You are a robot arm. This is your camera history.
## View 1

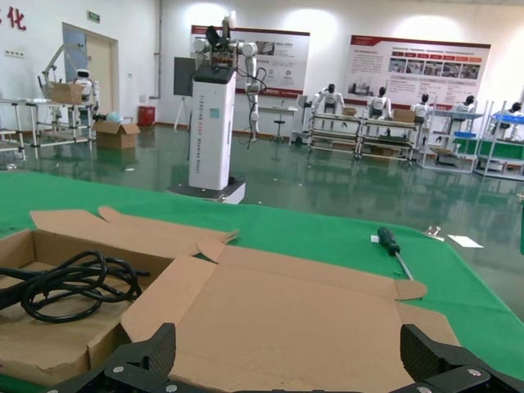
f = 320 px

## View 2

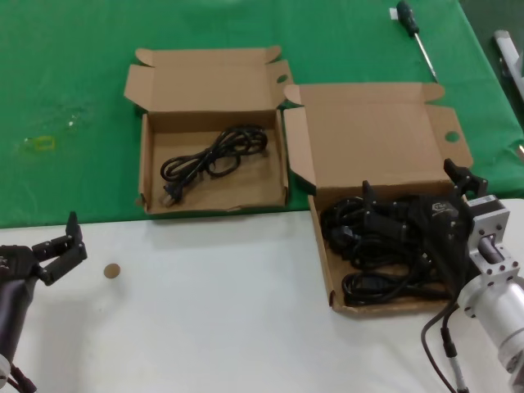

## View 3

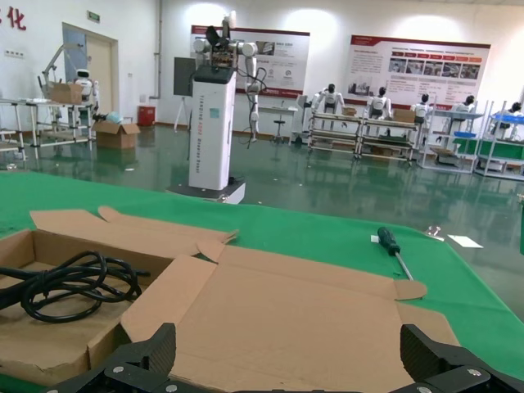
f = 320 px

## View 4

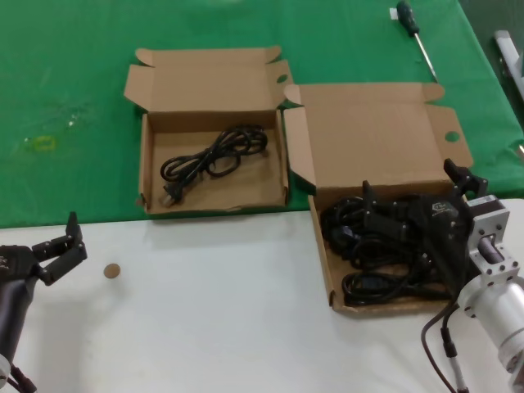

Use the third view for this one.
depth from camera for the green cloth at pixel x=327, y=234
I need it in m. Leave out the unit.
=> 0.72
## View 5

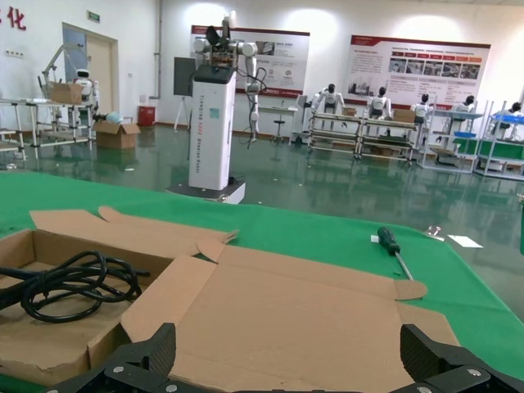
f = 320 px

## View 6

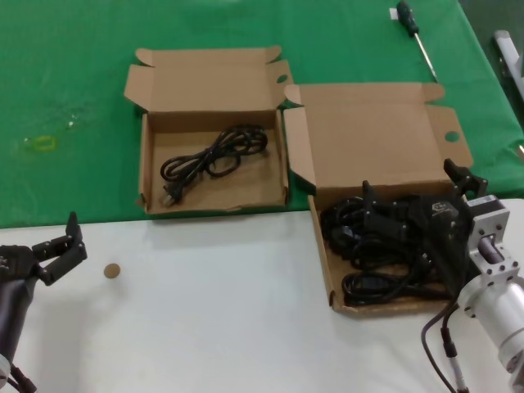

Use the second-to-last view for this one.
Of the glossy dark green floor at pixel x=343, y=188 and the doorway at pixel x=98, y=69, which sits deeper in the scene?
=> doorway
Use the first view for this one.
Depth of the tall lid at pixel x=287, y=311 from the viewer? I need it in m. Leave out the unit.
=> 0.39
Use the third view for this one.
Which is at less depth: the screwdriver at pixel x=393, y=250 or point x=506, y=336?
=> point x=506, y=336
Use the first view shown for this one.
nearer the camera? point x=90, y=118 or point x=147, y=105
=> point x=90, y=118
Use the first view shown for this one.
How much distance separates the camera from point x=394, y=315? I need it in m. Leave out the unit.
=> 0.41
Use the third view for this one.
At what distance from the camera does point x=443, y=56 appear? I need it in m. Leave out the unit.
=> 5.83
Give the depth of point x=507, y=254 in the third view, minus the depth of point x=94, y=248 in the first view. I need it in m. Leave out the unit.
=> 2.19
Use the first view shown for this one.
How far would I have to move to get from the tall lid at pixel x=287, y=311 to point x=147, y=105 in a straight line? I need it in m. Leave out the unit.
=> 7.08
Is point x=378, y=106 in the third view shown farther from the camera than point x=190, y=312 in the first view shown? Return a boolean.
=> True
